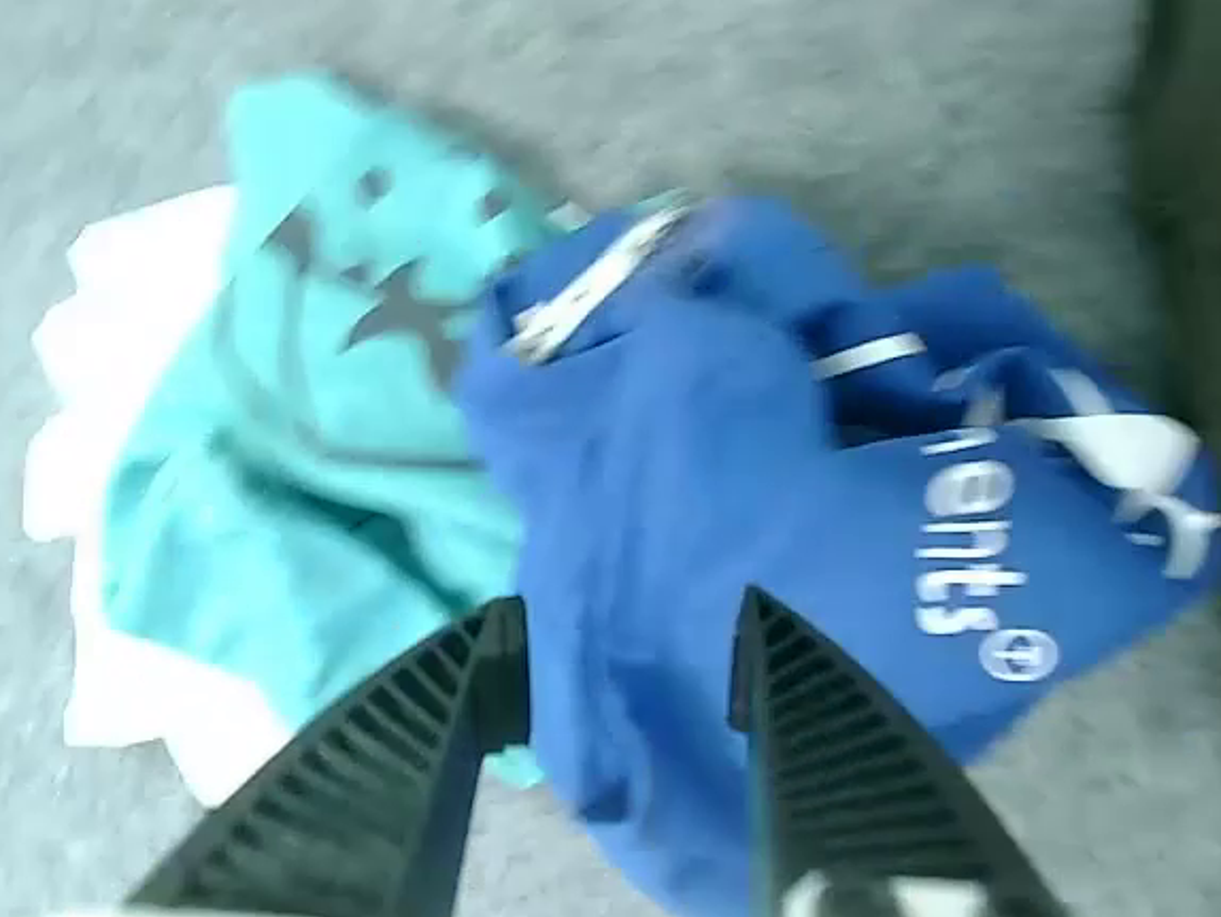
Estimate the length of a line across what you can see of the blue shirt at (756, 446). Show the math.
Physical span ~ 16.4 cm
Endpoints: (593, 220), (979, 755)
Span in the image = sqrt((979 - 593)**2 + (755 - 220)**2) = 660 px
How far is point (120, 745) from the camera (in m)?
0.347
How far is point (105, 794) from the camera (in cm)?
34.9
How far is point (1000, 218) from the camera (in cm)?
25.9
